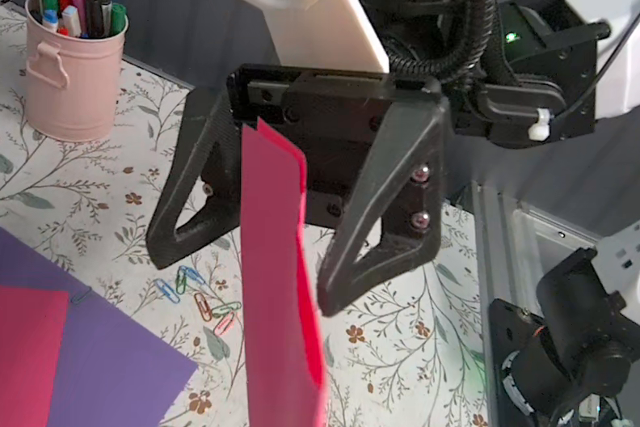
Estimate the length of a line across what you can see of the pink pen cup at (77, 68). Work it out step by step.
True span ~ 8.7 cm
Opposite edges: (26, 67), (120, 70)
Span in pixels = sqrt((120 - 26)**2 + (70 - 67)**2) = 94 px
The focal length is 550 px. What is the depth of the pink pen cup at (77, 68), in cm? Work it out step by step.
Distance from the camera = focal length * true span / span in pixels = 550 * 8.7 / 94 = 50.9 cm
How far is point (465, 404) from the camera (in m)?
0.497
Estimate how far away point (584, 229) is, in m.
0.773
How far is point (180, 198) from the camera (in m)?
0.223
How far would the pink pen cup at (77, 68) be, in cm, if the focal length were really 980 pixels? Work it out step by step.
Distance from the camera = focal length * true span / span in pixels = 980 * 8.7 / 94 = 90.7 cm
